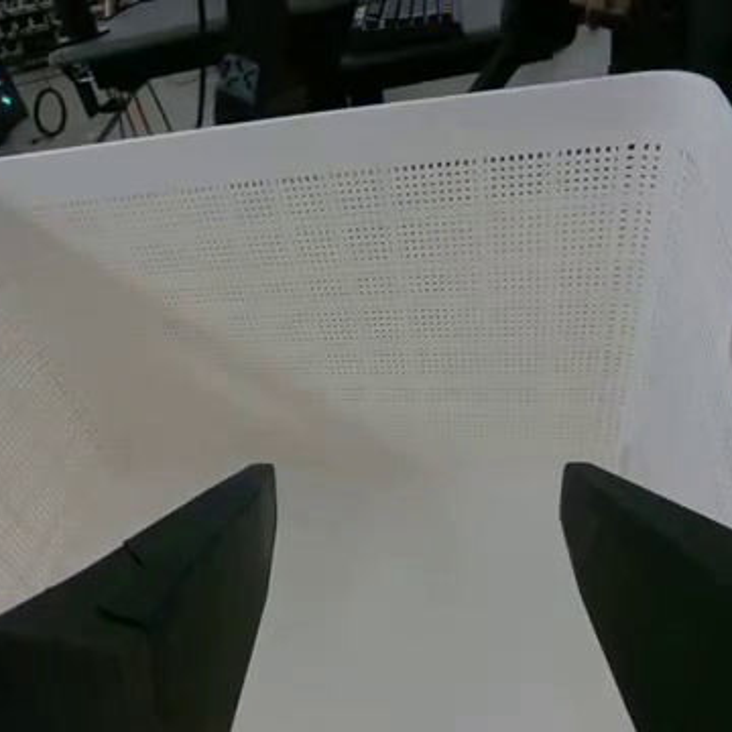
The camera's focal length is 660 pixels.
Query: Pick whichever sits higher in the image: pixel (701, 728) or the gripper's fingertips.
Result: The gripper's fingertips are higher in the image.
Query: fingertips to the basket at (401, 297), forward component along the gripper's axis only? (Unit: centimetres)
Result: Something like 22.5 cm.
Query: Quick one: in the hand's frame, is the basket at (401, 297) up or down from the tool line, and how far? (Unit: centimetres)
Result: It's 2.2 cm down in the gripper's frame.
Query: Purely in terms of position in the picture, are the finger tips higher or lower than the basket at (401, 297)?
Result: The finger tips are lower in the picture.
